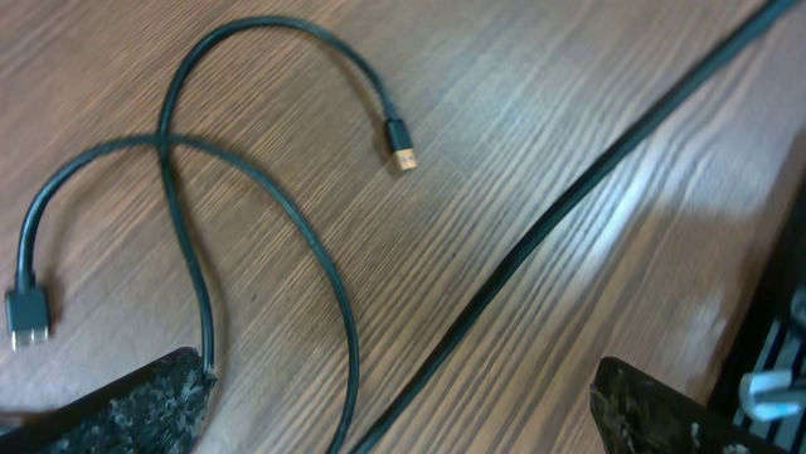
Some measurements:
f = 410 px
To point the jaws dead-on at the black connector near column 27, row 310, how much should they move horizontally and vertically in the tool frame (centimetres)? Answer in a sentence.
In the gripper frame, pointing the fingers straight at the black connector near column 27, row 310 calls for a shift of 17.6 centimetres left and 4.6 centimetres down.

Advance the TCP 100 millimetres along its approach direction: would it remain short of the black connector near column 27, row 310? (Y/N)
N

